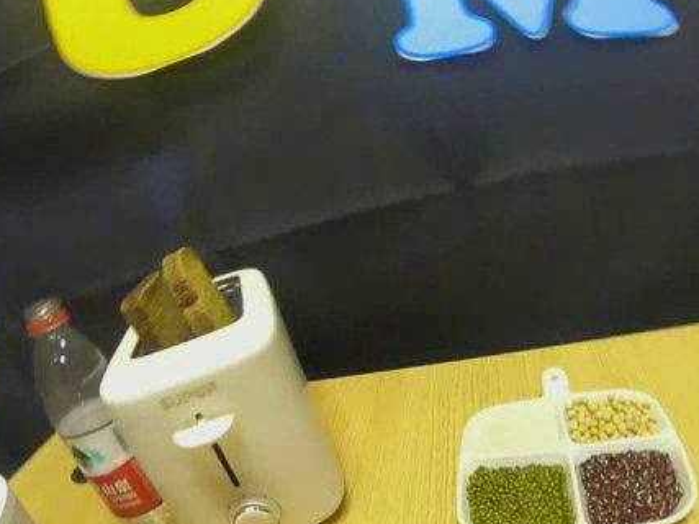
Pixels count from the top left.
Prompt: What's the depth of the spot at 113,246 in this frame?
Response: 62.3 centimeters

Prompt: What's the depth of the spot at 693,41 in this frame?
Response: 47.3 centimeters

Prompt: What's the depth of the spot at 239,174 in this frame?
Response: 59.0 centimeters

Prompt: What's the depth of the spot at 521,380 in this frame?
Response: 45.7 centimeters

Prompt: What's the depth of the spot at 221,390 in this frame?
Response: 28.0 centimeters

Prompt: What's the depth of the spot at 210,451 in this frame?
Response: 28.0 centimeters

